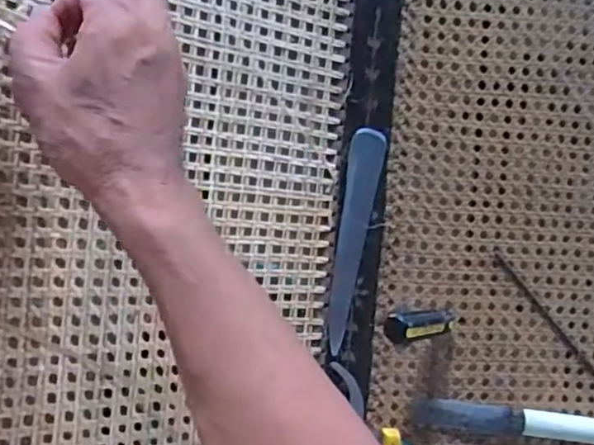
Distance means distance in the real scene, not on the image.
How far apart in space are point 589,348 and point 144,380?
1.207 feet

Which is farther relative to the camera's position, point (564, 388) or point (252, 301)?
point (564, 388)

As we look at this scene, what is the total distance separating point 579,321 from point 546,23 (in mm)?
258

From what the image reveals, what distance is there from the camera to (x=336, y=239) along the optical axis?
509 millimetres

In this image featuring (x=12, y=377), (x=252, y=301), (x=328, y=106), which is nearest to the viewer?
(x=252, y=301)

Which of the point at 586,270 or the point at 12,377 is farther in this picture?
the point at 586,270

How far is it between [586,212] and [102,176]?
1.320ft

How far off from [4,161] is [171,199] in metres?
0.131

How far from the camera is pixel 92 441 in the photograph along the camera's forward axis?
1.383 feet

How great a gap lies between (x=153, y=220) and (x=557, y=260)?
14.21 inches

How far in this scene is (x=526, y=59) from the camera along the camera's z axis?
513 millimetres

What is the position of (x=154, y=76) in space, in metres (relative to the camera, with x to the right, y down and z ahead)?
(-0.072, -0.075, 0.328)

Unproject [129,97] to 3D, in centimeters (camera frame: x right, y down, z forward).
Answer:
(-8.3, -6.3, 31.9)

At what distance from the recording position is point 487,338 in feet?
1.675

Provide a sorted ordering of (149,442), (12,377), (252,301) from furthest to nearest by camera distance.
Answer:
(149,442) → (12,377) → (252,301)

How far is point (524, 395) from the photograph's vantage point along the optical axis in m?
0.511

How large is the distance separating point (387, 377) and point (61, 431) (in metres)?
0.249

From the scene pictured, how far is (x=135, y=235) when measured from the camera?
310mm

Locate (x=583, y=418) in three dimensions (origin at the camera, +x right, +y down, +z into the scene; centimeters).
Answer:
(24.5, 16.8, 50.0)

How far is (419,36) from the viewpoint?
0.511m

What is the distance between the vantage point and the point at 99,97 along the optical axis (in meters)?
0.316

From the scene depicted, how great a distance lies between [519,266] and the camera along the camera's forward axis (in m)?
0.513
